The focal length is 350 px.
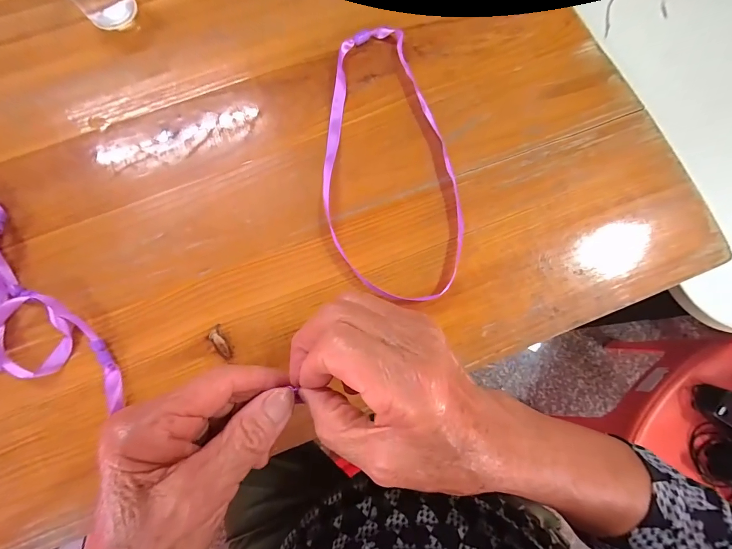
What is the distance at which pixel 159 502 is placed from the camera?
136 millimetres

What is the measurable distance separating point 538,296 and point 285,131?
247mm

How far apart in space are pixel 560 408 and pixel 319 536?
85.0 centimetres

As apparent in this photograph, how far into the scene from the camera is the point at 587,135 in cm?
29.6

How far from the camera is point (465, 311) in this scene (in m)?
0.264

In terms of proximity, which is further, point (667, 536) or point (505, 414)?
point (667, 536)

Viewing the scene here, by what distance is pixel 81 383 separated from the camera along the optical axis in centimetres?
25.5

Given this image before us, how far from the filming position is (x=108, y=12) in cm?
32.6

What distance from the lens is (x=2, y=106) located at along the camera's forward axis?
31.1 cm

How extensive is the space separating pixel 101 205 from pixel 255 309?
0.160 meters

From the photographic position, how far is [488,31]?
0.322 metres

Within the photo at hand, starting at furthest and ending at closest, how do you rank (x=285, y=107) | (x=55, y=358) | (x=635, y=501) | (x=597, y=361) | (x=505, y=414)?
1. (x=597, y=361)
2. (x=285, y=107)
3. (x=55, y=358)
4. (x=635, y=501)
5. (x=505, y=414)

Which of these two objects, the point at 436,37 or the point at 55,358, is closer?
the point at 55,358

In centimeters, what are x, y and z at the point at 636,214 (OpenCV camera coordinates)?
(21.7, -4.8, 28.0)

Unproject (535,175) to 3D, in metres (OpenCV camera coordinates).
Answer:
(0.140, -0.082, 0.289)

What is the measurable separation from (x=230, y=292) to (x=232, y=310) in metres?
0.015

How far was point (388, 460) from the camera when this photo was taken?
0.151 metres

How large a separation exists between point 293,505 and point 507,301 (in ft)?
1.236

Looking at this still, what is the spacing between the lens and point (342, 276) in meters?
0.271

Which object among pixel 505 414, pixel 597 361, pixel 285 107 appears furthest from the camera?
pixel 597 361

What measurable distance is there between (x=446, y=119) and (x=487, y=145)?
0.041 metres

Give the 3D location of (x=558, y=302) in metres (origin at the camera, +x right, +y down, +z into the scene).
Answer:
(0.147, 0.021, 0.268)

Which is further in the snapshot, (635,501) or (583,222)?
(583,222)
